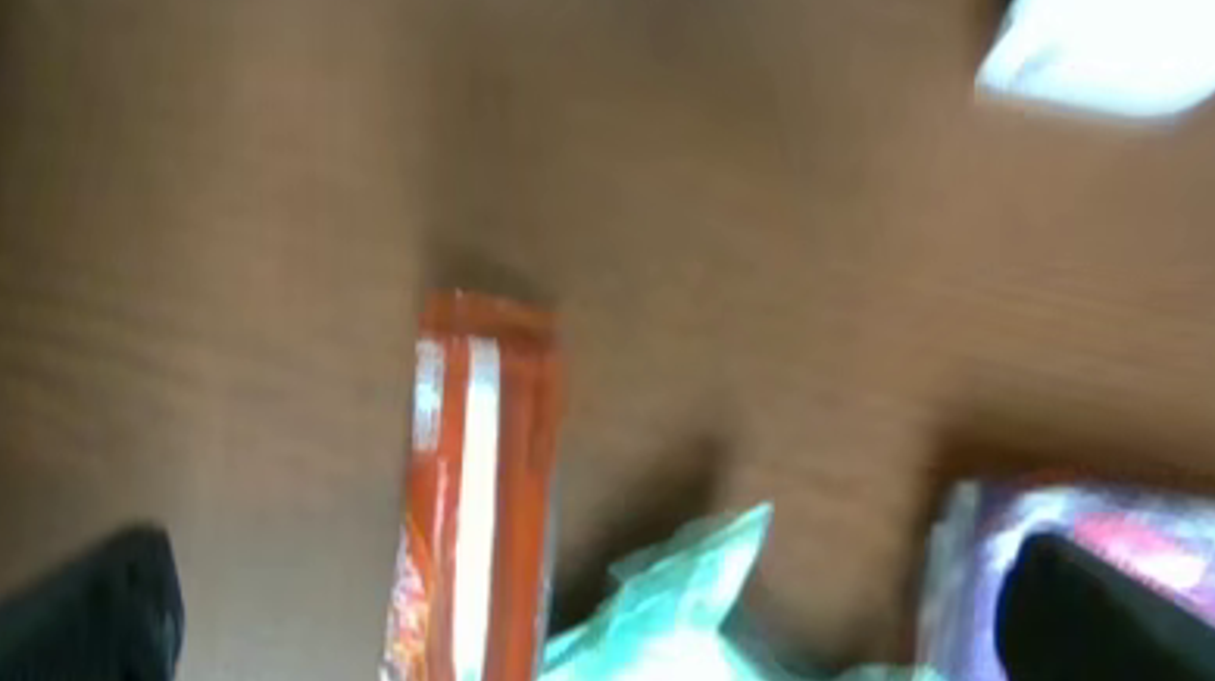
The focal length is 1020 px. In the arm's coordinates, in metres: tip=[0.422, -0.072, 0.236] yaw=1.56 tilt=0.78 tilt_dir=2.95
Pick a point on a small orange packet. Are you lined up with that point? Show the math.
Small orange packet: pixel (466, 610)
Where the gripper would land if it went straight down: (445, 562)
Gap right in the image ≈ 0.006 m
Gap up in the image ≈ -0.012 m
Image right, in the arm's axes = (cos(yaw), sin(yaw)) = (cos(1.56), sin(1.56)) = (0.011, 1.000)
Image up, in the arm's axes = (-sin(yaw), cos(yaw)) = (-1.000, 0.011)
Move = gap right × image right + gap up × image up = 0.006 × (0.011, 1.000) + (-0.012) × (-1.000, 0.011) = (0.012, 0.006) m
Target = tip + move = (0.422, -0.072) + (0.012, 0.006) = (0.434, -0.066) m
Length of the move = √(0.012² + 0.006²) = 0.013 m
Lined up (within 0.02 m)? 0.013 < 0.02, so yes
